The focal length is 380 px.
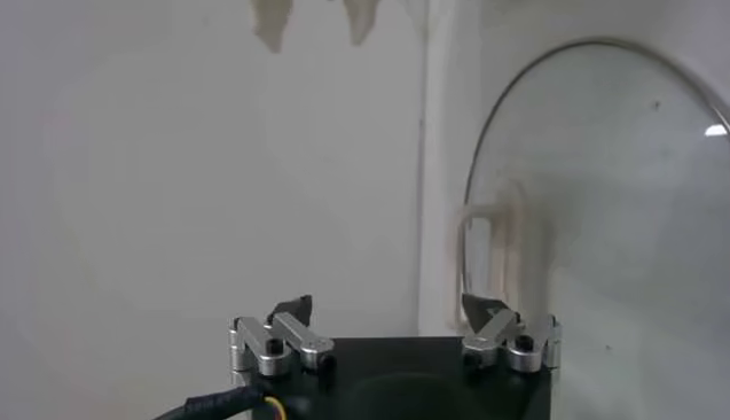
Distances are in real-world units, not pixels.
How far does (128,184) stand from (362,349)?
52.1 centimetres

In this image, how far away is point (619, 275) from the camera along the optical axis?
19.0 centimetres

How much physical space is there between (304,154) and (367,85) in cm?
13.9

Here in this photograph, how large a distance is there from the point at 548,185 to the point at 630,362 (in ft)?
0.38

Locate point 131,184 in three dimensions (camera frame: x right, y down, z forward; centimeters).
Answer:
(-34.1, -3.8, 54.8)

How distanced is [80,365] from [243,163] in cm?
41.3

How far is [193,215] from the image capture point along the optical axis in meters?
0.57

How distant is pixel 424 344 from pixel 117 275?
1.872 feet

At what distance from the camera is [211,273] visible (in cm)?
58.7

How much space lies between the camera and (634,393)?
180mm

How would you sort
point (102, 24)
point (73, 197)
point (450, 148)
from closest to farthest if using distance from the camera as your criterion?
point (450, 148), point (102, 24), point (73, 197)

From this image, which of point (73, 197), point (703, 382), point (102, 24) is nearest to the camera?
point (703, 382)

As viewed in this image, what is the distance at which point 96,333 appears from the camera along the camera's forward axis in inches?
22.96

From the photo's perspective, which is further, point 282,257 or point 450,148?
point 282,257

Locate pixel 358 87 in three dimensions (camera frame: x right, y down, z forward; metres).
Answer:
(-0.010, -0.181, 0.560)

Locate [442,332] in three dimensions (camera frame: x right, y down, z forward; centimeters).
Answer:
(10.0, 15.6, 48.0)

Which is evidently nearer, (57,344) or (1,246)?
(1,246)

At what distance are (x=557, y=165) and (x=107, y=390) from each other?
0.72m

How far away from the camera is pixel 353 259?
60.5 cm

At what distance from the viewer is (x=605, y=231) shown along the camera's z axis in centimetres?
20.0

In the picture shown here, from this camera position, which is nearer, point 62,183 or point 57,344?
point 62,183

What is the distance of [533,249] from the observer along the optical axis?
0.874 ft

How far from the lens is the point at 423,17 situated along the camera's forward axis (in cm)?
55.1
